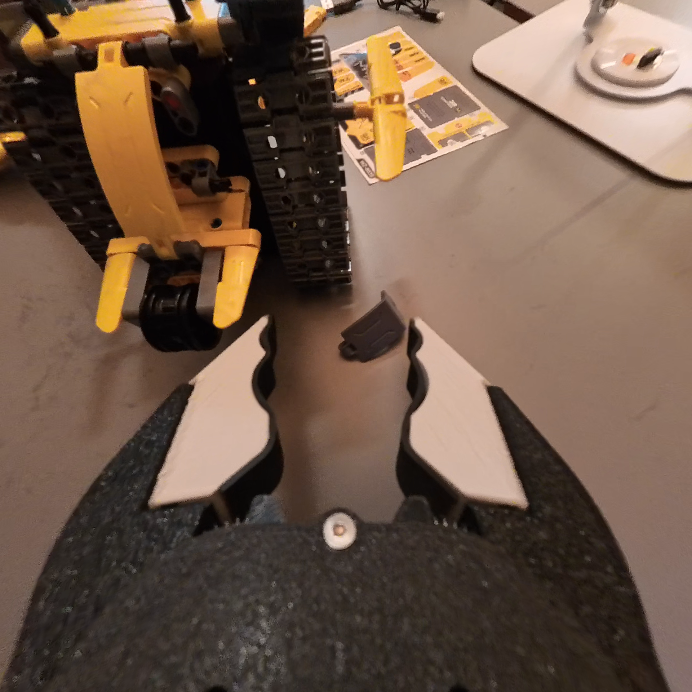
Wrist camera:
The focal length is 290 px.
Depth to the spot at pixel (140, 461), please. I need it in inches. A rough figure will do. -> That's 3 in.
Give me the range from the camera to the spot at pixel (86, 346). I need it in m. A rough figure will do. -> I'd estimate 0.20 m.
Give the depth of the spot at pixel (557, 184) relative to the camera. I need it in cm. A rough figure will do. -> Its depth is about 22 cm.
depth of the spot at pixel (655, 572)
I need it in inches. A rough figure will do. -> The spot at pixel (655, 572) sits about 5 in away.
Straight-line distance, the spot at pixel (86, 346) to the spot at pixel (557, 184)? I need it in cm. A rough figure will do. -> Somewhere around 36 cm.
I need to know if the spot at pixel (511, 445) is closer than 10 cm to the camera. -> yes
